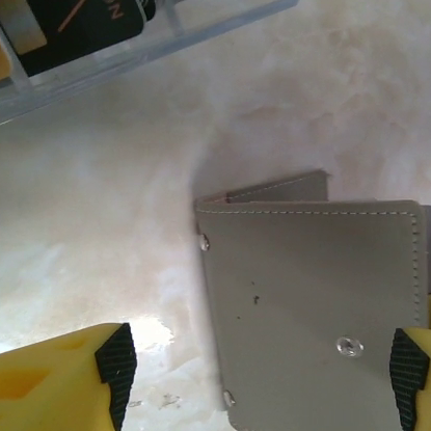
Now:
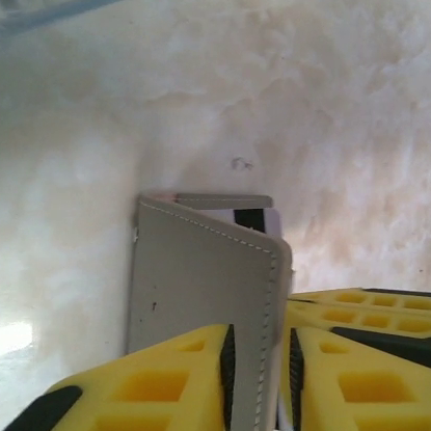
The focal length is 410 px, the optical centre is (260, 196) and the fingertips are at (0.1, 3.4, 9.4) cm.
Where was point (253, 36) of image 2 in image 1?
[335, 54]
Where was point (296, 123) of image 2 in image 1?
[373, 135]
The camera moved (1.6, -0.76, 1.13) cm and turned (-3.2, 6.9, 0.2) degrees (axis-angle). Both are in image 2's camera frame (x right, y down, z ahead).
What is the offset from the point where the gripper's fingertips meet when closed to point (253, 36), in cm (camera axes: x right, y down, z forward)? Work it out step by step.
Match in image 1: (335, 54)
Lens distortion: small
With the camera's turn undone = (335, 54) rotated by (3.2, -6.9, -0.2) degrees = (285, 30)
Shift in x = 285 - 253 = 32 px
Pixels from centre = 285 - 260 = 25 px
Depth = (focal length * move right - pixels from centre * move ahead) / shift = (410 * 1.6 - 25 * 1.13) / 32 = (656 - 28.25) / 32 = 627.75 / 32 = 19.6 cm
Right of the camera = (x - centre x) * depth / focal length = (253 - 260) * 19.6 / 410 = -0.3 cm
Down from the camera = (y - centre y) * depth / focal length = (36 - 196) * 19.6 / 410 = -7.6 cm
From the fingertips = (right, down, depth) - fingertips = (-0.3, -7.6, 19.6) - (0.1, 3.4, 9.4) = (-0.4, -11.0, 10.2) cm
Is that point where the fingertips would close? no
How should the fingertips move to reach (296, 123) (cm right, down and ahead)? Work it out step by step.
Match in image 1: (373, 135)
Lens distortion: small
With the camera's turn undone = (373, 135) rotated by (3.2, -6.9, -0.2) degrees = (322, 113)
Shift in x = 322 - 296 = 26 px
Pixels from centre = 322 - 260 = 62 px
Depth = (focal length * move right - pixels from centre * move ahead) / shift = (410 * 1.6 - 62 * 1.13) / 26 = (656 - 70.06) / 26 = 585.94 / 26 = 22.5 cm
Right of the camera = (x - centre x) * depth / focal length = (296 - 260) * 22.5 / 410 = 2.0 cm
Down from the camera = (y - centre y) * depth / focal length = (123 - 196) * 22.5 / 410 = -4.0 cm
From the fingertips = (right, down, depth) - fingertips = (2.0, -4.0, 22.5) - (0.1, 3.4, 9.4) = (1.9, -7.4, 13.1) cm
Is that point where the fingertips would close? no
